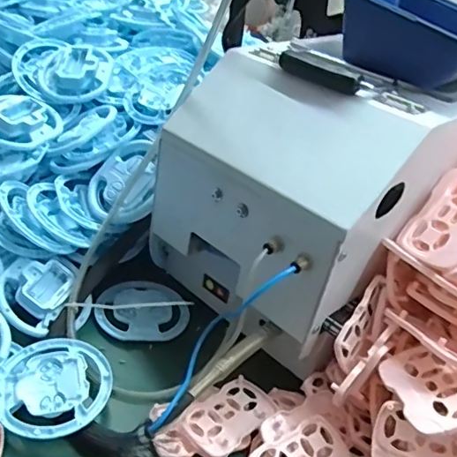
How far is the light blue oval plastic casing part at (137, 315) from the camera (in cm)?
58.3
